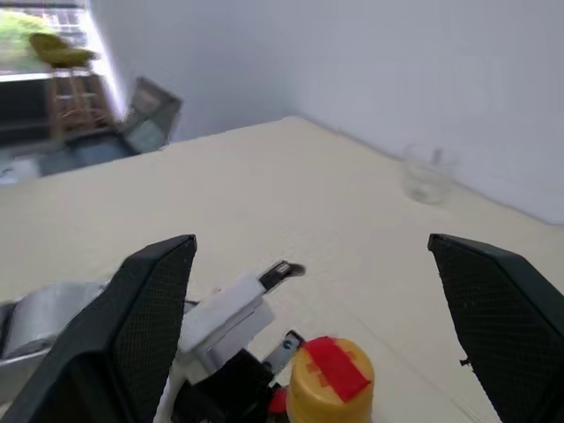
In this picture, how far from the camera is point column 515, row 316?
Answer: Point column 515, row 316 sits about 0.069 m away.
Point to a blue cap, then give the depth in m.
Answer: I can't tell, because I don't see any blue cap.
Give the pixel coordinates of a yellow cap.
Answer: column 330, row 384
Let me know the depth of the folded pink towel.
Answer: I can't answer that: there isn't a folded pink towel in the photo.
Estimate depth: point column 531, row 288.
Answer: Close to 0.068 m.
